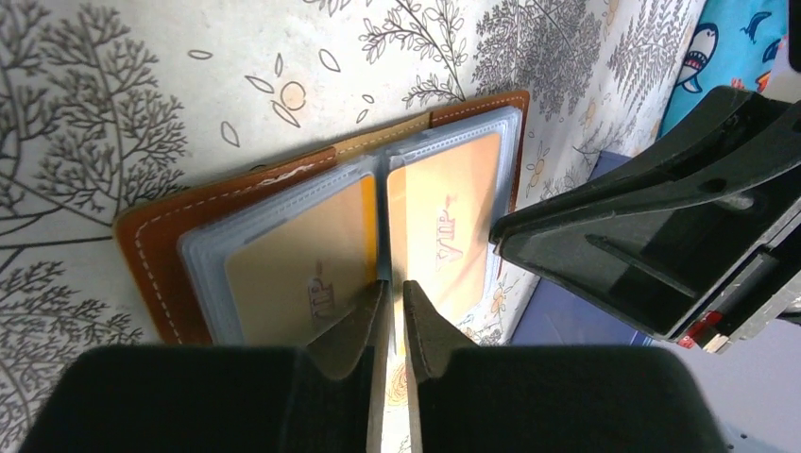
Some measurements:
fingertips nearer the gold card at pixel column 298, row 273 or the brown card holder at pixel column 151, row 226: the gold card
